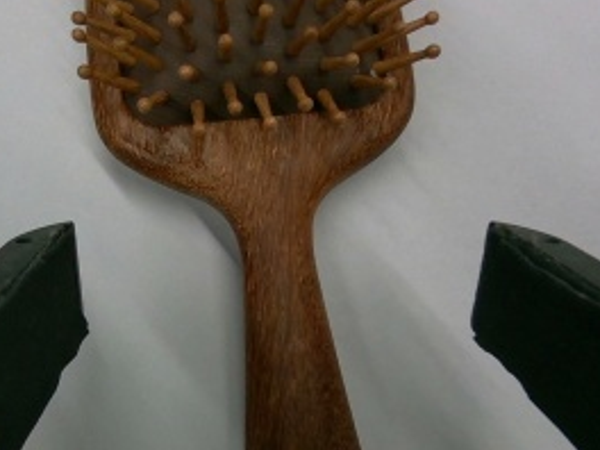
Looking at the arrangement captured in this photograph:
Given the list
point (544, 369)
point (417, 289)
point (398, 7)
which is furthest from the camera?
point (417, 289)

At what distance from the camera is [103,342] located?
0.12 m

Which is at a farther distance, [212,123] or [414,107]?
[414,107]

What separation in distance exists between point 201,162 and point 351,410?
0.07m

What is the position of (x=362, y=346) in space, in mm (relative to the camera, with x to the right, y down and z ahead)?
(15, 30, 126)

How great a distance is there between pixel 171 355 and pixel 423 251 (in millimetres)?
70

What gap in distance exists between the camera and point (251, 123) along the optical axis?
0.12 metres

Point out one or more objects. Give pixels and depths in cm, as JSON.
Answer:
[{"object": "brush", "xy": [253, 157], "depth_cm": 12.1}]

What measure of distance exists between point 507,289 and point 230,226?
6.7 cm

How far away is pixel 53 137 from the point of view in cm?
12.7

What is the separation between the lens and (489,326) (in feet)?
0.32

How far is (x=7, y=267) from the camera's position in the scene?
0.07 metres

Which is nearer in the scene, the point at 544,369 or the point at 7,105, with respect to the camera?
the point at 544,369

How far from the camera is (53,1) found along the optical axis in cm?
13.6

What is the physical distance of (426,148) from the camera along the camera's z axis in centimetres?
14.2

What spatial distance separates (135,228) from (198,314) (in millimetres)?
28

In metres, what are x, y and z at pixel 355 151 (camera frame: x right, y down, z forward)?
(0.013, -0.018, 0.125)

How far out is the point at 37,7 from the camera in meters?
0.13
